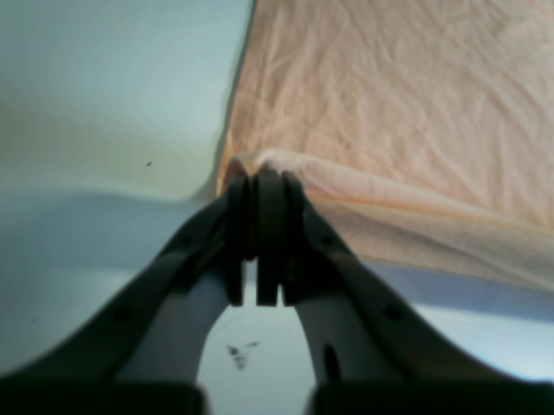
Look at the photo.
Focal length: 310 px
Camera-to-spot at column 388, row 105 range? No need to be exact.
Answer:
Roughly 0.26 m
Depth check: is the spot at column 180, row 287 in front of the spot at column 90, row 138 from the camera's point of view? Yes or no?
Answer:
Yes
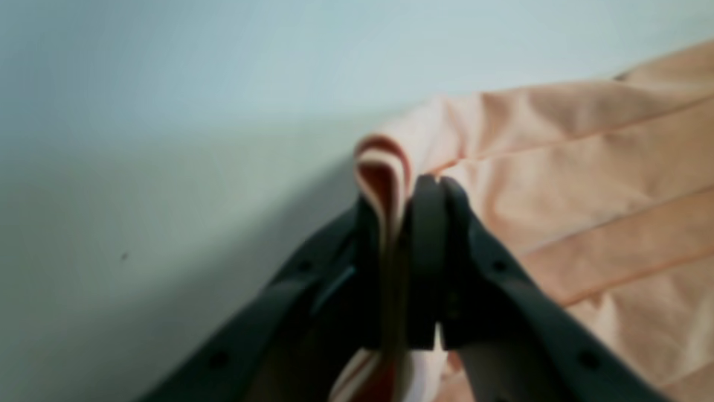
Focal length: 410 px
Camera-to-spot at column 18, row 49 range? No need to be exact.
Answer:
Roughly 0.25 m
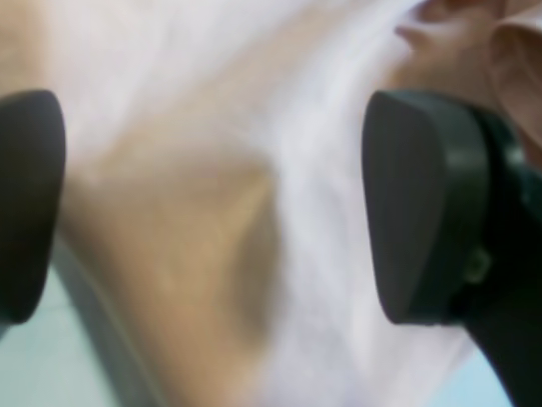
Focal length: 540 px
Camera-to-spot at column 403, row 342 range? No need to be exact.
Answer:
Roughly 0.16 m
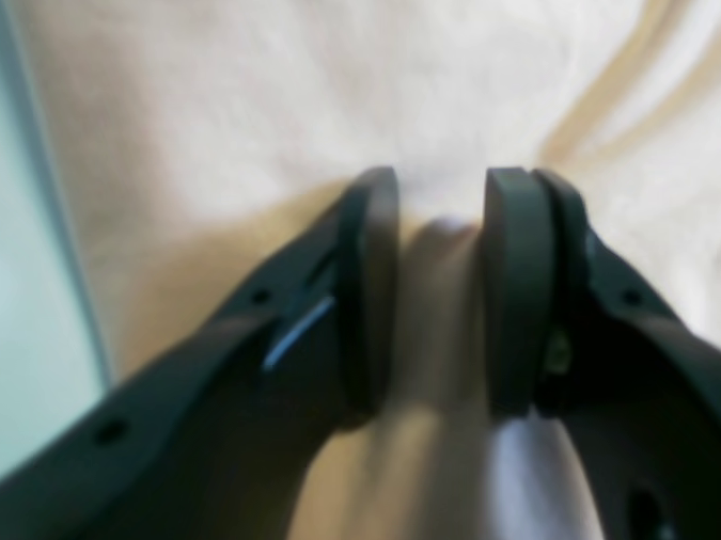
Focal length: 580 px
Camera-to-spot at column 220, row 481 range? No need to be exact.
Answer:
Roughly 0.07 m
